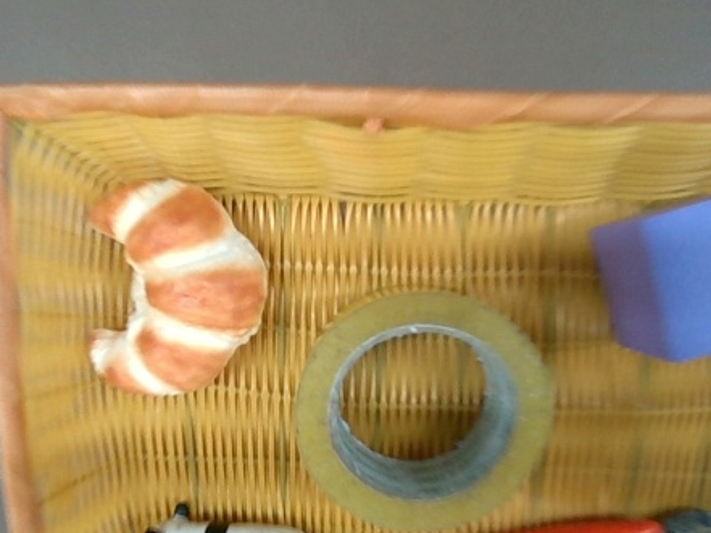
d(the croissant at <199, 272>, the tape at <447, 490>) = 0.150 meters.
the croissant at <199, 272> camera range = 0.269 meters.
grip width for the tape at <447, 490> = 0.114 meters.
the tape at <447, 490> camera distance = 0.292 meters.
